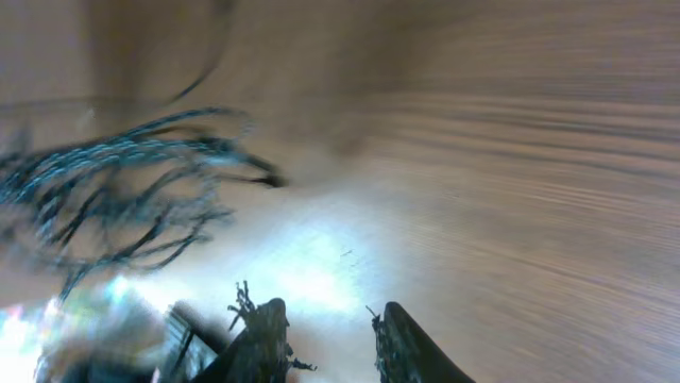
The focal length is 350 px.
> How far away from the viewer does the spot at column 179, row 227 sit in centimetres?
Approx. 56.1 cm
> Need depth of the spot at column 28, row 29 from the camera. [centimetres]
Approx. 66.4 cm
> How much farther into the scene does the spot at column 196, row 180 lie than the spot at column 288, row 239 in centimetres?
Approx. 11.7 cm
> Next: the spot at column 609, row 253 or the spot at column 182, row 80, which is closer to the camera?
The spot at column 609, row 253
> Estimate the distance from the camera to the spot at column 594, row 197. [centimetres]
Approx. 20.0 cm
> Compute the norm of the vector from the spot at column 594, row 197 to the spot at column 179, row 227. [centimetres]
Approx. 54.8 cm
